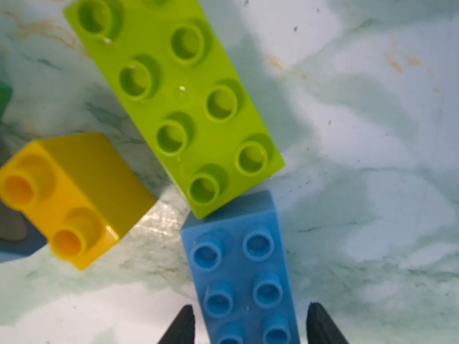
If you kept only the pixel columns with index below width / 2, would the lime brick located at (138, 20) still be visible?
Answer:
yes
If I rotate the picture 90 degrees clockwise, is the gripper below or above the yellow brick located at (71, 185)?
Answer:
below
